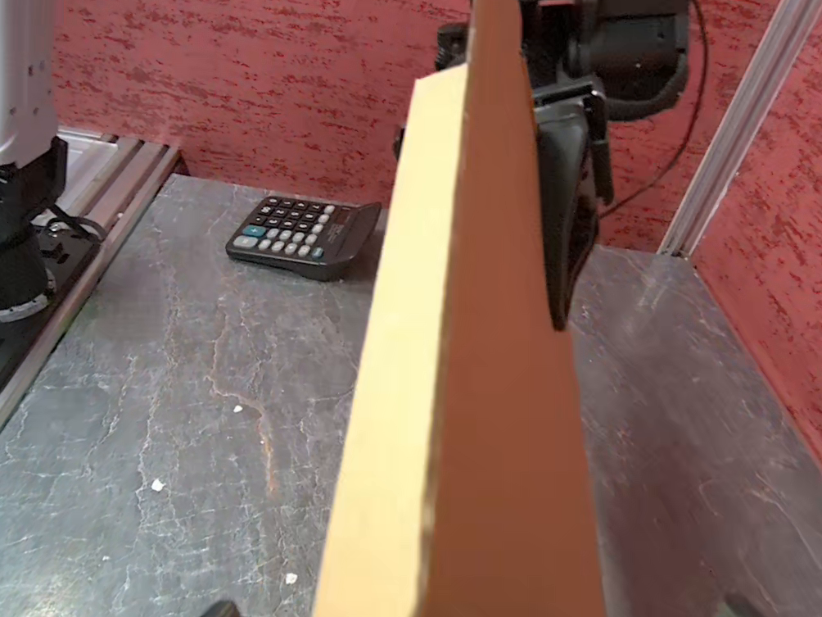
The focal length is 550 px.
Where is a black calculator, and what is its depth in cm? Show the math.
Location: (304, 236)
Edge pixels: (236, 232), (365, 243)
Apparent size = √((365 − 236)² + (243 − 232)²) = 129 px
Physical size ≈ 13.8 cm
Distance from the camera = focal length × physical size ÷ apparent size = 550 × 13.8 ÷ 129 = 58.8 cm
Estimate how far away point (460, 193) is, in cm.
10.6
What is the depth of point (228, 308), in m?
0.53
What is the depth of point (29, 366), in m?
0.43
